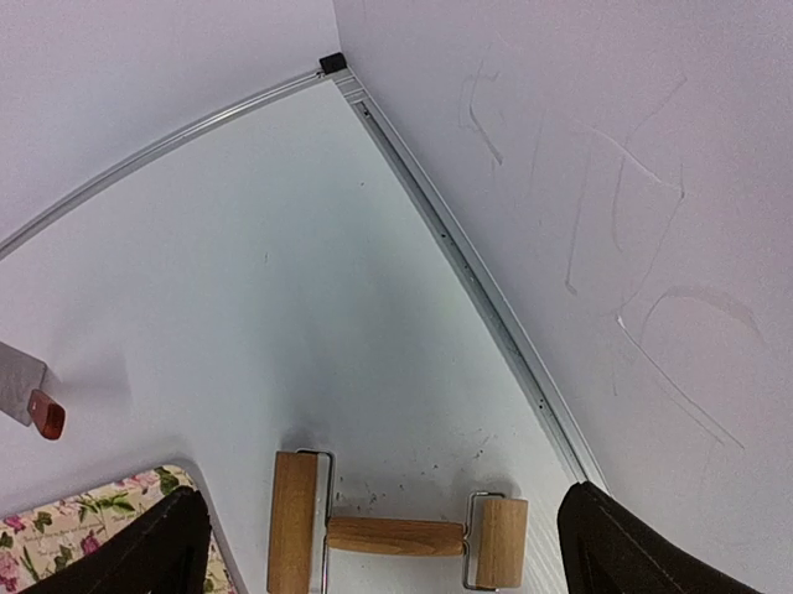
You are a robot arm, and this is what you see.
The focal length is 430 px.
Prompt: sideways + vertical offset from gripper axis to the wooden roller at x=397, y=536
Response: 0.4 centimeters right; 15.9 centimeters down.

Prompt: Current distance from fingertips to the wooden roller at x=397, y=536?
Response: Approximately 18.3 centimeters.

